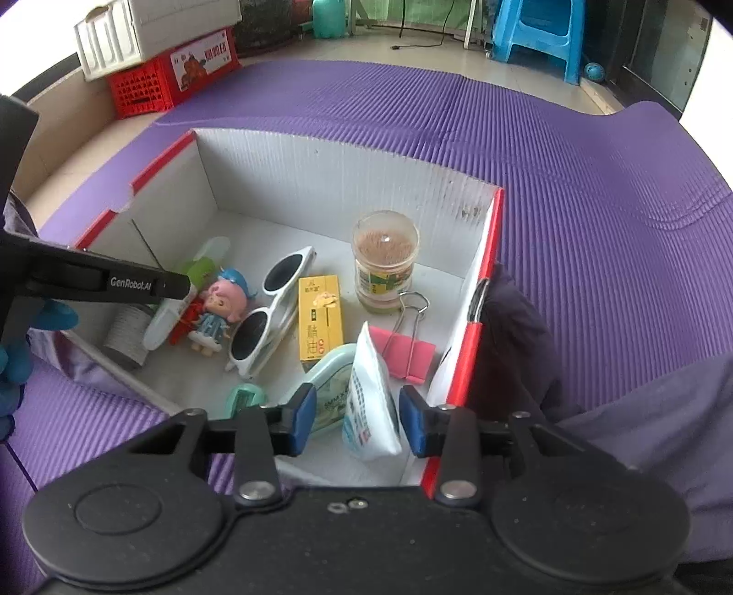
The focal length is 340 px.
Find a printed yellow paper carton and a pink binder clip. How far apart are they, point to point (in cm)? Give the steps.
Printed yellow paper carton: at (321, 316), depth: about 25.0 cm
Pink binder clip: at (406, 350), depth: about 24.9 cm
Difference across the image: about 6.7 cm
Depth difference = 25.0 - 24.9 = 0.1 cm
Straight-line distance = sqrt(difference across the image^2 + depth difference^2) = sqrt(6.7^2 + 0.1^2) = 6.7 cm
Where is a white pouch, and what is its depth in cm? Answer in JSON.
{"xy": [369, 398], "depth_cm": 13.3}
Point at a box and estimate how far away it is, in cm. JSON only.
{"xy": [367, 183], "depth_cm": 26.1}
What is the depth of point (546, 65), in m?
0.941
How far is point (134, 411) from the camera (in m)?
0.244
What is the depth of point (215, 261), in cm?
29.1
